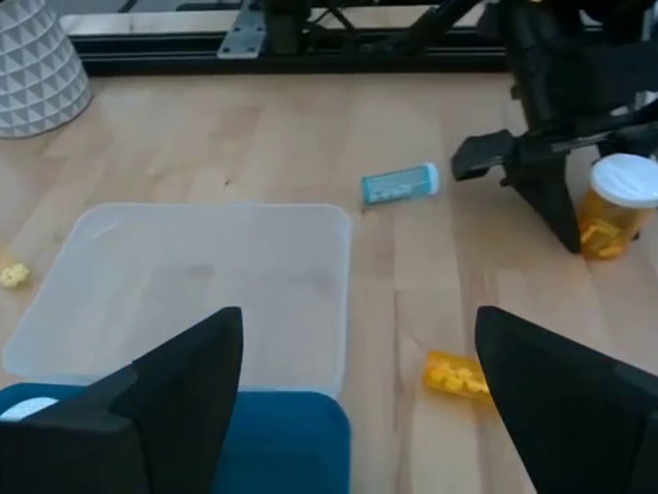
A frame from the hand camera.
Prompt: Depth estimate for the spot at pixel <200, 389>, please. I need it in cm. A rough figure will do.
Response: approx. 8 cm

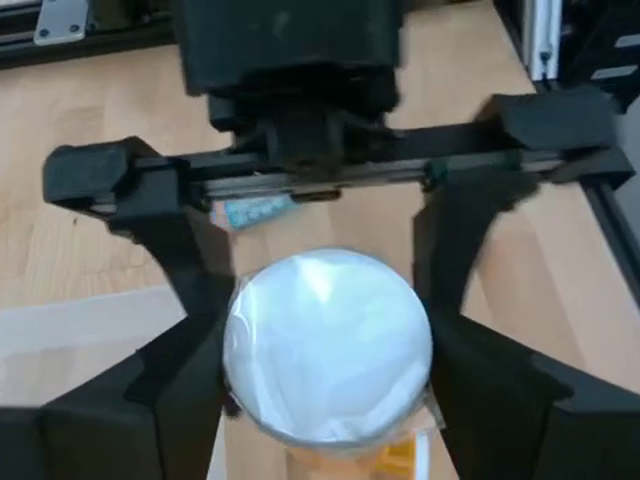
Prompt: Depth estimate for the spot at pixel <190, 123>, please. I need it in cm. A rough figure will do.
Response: approx. 37 cm

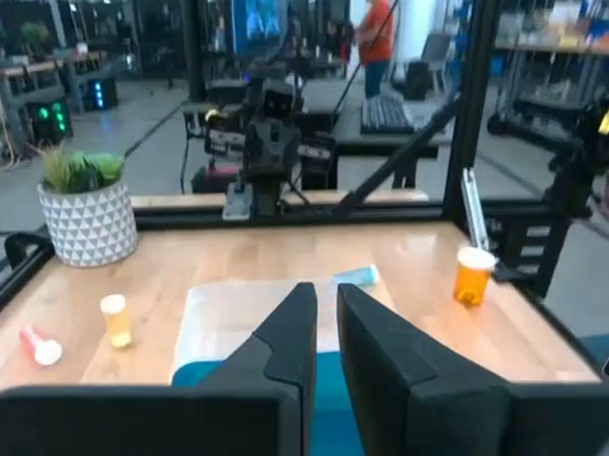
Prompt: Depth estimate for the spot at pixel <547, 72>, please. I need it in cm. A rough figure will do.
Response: approx. 462 cm

